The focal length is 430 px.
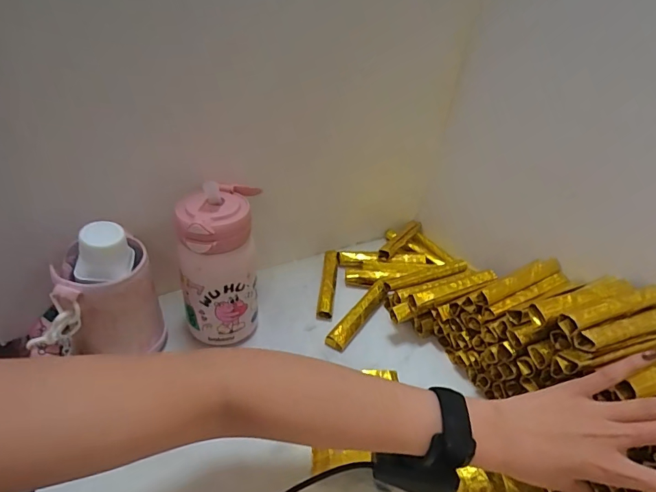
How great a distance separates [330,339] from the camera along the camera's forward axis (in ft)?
1.704

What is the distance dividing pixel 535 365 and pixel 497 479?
0.114 meters

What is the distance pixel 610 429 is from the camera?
0.332 meters

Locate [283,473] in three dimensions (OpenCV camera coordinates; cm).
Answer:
(-4.1, 21.0, 39.7)

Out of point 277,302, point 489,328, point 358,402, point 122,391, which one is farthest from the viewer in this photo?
point 277,302

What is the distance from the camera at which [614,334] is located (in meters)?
0.376

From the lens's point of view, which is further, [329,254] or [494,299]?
[329,254]

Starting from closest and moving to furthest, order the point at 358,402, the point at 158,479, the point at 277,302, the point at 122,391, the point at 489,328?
the point at 122,391
the point at 358,402
the point at 158,479
the point at 489,328
the point at 277,302

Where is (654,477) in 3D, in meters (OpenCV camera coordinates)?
(0.241, 0.171, 0.314)

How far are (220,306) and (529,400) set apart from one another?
0.314 m

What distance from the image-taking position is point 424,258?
660mm

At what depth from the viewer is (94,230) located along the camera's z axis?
1.296 feet

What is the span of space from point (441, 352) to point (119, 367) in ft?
1.255

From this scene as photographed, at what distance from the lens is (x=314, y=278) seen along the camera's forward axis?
0.612 meters

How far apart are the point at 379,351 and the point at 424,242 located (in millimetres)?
248

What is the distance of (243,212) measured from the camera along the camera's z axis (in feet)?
1.453

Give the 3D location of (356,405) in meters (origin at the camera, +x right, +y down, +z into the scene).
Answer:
(0.022, 0.121, 0.325)

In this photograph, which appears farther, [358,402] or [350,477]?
[350,477]

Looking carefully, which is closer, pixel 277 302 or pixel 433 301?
pixel 433 301

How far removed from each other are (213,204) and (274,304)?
19.2 cm

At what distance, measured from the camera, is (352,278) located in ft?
2.026

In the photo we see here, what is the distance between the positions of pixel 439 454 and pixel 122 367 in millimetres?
234

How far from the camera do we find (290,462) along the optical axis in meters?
0.402
